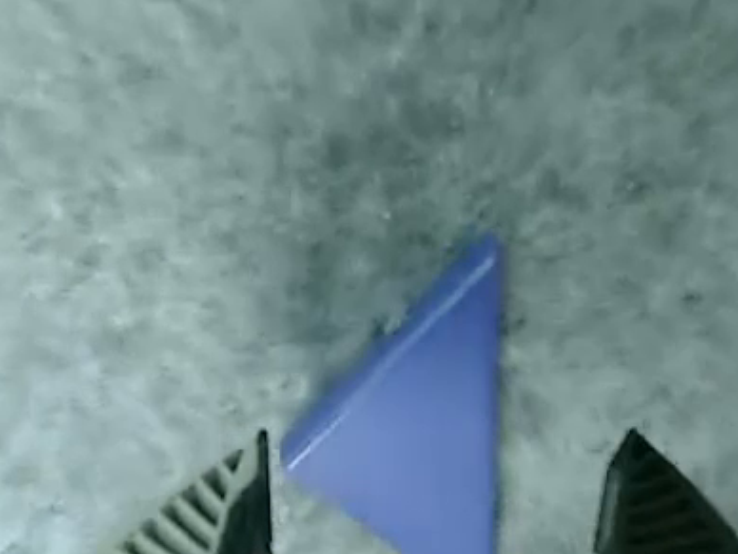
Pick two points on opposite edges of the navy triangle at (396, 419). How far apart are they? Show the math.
Real size ~ 3.2 cm
Endpoints: (302, 416), (499, 423)
Size in pixels = sqrt((499 - 302)**2 + (423 - 416)**2) = 197 px
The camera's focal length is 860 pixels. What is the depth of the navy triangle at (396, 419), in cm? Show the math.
Distance = focal length * real size / size in pixels = 860 * 3.2 / 197 = 14.0 cm
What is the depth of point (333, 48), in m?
0.118
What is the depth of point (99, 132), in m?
0.121
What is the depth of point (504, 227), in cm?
13.0
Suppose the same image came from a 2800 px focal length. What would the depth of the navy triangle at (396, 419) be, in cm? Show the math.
Distance = focal length * real size / size in pixels = 2800 * 3.2 / 197 = 45.5 cm
